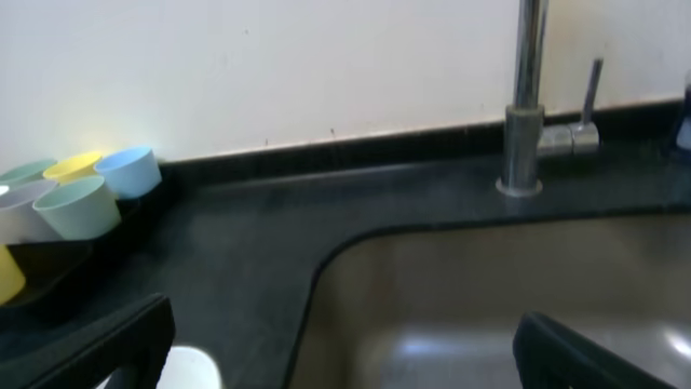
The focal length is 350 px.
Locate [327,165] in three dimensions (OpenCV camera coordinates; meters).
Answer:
(-0.023, -0.046, 0.511)

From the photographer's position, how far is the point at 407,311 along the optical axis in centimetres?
41.9

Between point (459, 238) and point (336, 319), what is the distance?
0.156 meters

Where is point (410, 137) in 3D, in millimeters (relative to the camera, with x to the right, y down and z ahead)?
(90, -81, 477)

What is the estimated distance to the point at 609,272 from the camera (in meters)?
0.375

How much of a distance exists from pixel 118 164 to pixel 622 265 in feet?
2.108

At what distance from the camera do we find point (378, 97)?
0.472 metres

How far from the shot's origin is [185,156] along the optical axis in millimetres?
545

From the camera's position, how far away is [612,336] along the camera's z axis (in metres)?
0.385

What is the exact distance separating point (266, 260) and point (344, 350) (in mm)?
130

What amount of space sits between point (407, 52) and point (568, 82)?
0.208m

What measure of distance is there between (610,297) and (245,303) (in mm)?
392

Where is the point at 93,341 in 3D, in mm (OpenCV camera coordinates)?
(-50, 29, 70)

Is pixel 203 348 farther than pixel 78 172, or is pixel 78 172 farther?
pixel 78 172

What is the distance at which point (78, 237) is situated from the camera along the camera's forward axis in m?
0.413

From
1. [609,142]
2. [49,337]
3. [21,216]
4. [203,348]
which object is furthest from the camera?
[609,142]

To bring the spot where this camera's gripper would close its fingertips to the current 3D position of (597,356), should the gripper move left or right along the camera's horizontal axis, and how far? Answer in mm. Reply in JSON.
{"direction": "right", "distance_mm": 51}

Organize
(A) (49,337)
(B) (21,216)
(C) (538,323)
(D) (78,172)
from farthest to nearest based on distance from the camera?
1. (D) (78,172)
2. (B) (21,216)
3. (A) (49,337)
4. (C) (538,323)

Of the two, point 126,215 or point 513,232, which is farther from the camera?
point 126,215

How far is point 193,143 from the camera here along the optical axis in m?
0.532

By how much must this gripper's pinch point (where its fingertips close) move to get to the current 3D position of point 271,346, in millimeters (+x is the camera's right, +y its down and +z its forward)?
(-59, 90, 187)

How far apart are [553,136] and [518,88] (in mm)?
65

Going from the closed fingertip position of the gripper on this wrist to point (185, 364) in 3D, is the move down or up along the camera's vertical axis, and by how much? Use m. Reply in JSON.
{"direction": "down", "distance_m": 0.105}

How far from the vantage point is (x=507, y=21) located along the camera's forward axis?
414mm

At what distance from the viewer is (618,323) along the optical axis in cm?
38.7

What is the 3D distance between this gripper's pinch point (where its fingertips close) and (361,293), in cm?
30.6
